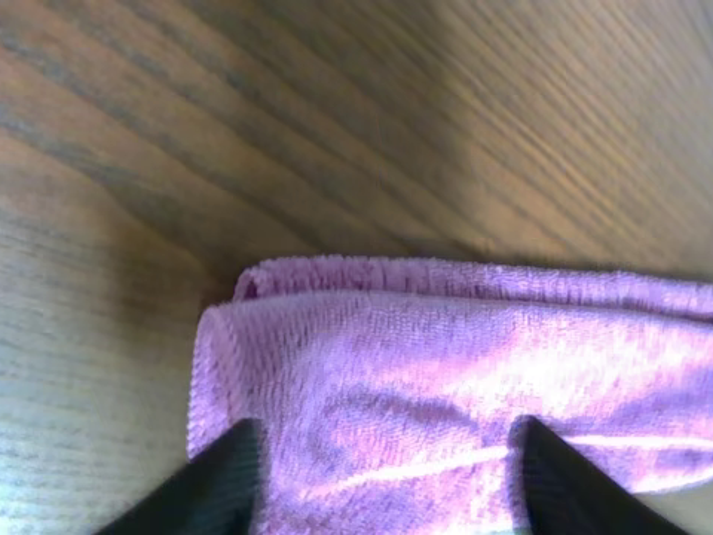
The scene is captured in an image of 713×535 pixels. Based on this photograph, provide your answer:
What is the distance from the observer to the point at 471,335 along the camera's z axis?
0.504 feet

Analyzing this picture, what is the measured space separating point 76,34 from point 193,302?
68 millimetres

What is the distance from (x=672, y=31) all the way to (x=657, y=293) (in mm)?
126

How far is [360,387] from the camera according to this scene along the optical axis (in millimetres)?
140

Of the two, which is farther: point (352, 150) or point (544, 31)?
point (544, 31)

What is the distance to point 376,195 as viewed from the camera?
0.508 feet

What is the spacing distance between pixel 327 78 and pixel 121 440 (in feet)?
0.375

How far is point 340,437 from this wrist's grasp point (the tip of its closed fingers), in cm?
4.6

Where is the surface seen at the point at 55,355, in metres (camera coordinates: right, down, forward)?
(-0.072, 0.021, 0.118)

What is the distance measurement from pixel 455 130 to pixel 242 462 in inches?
5.05

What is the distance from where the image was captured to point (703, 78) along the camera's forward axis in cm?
24.1

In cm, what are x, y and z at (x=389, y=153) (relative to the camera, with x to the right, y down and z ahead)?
(1.1, -3.7, 15.5)

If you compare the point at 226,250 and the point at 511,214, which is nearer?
the point at 226,250

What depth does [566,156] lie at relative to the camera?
0.197 metres

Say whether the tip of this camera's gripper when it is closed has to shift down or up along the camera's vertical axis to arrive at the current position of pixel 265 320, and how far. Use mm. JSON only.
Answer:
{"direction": "up", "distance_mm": 21}

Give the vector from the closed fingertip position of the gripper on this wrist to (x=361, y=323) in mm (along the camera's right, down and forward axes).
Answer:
(-2, -18, 39)

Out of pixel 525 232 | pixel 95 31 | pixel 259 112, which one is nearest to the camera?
pixel 95 31

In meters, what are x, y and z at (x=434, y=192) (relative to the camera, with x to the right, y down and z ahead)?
(0.027, -0.026, 0.166)

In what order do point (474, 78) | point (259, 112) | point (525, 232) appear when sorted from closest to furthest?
point (259, 112), point (474, 78), point (525, 232)

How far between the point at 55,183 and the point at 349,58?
0.085 metres

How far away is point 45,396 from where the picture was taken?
0.388ft

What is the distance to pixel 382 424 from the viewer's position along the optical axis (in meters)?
0.145

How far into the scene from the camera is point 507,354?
16.4 cm

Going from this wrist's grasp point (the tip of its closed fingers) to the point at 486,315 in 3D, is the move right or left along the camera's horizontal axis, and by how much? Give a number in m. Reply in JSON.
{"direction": "right", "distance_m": 0.039}

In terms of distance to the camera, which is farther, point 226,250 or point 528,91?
point 528,91

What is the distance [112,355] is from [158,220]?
0.036m

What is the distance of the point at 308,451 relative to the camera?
0.132 m
